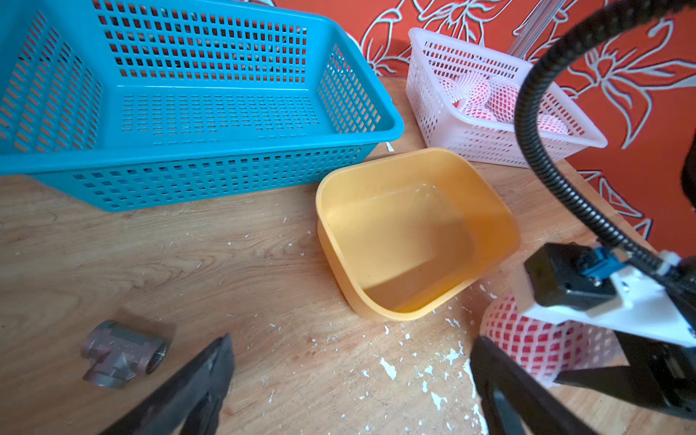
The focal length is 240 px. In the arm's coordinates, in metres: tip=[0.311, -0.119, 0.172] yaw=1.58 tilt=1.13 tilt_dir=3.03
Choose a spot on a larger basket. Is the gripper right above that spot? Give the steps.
Larger basket: pixel (189, 189)
Going straight down, the gripper lands at: (306, 381)
Gap right in the picture ≈ -0.139 m
Gap up in the picture ≈ 0.146 m
Picture right, in the arm's axes = (cos(yaw), sin(yaw)) = (cos(1.58), sin(1.58)) = (-0.009, 1.000)
Picture up, in the arm's axes = (-sin(yaw), cos(yaw)) = (-1.000, -0.009)
Move = gap right · picture right + gap up · picture up = -0.139 · (-0.009, 1.000) + 0.146 · (-1.000, -0.009) = (-0.145, -0.140) m
Target = tip + move = (0.311, -0.119) + (-0.145, -0.140) = (0.166, -0.259) m
Distance to move = √((-0.145)² + (-0.140)²) = 0.202 m
Lined up (within 0.02 m)? 0.202 ≥ 0.02, so no
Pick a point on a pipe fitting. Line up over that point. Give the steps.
Pipe fitting: pixel (120, 353)
Going straight down, the gripper lands at: (306, 381)
Gap right in the picture ≈ -0.137 m
Gap up in the picture ≈ 0.010 m
Picture right, in the arm's axes = (cos(yaw), sin(yaw)) = (cos(1.58), sin(1.58)) = (-0.009, 1.000)
Picture up, in the arm's axes = (-sin(yaw), cos(yaw)) = (-1.000, -0.009)
Move = gap right · picture right + gap up · picture up = -0.137 · (-0.009, 1.000) + 0.010 · (-1.000, -0.009) = (-0.009, -0.137) m
Target = tip + move = (0.311, -0.119) + (-0.009, -0.137) = (0.302, -0.256) m
Distance to move = √((-0.009)² + (-0.137)²) = 0.137 m
Already lined up (within 0.02 m)? 0.137 ≥ 0.02, so no
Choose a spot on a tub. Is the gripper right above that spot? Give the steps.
Tub: pixel (380, 311)
Going straight down, the gripper lands at: (306, 381)
Gap right in the picture ≈ 0.048 m
Gap up in the picture ≈ 0.042 m
Picture right, in the arm's axes = (cos(yaw), sin(yaw)) = (cos(1.58), sin(1.58)) = (-0.009, 1.000)
Picture up, in the arm's axes = (-sin(yaw), cos(yaw)) = (-1.000, -0.009)
Move = gap right · picture right + gap up · picture up = 0.048 · (-0.009, 1.000) + 0.042 · (-1.000, -0.009) = (-0.042, 0.048) m
Target = tip + move = (0.311, -0.119) + (-0.042, 0.048) = (0.269, -0.071) m
Distance to move = √((-0.042)² + 0.048²) = 0.064 m
Lined up (within 0.02 m)? 0.064 ≥ 0.02, so no
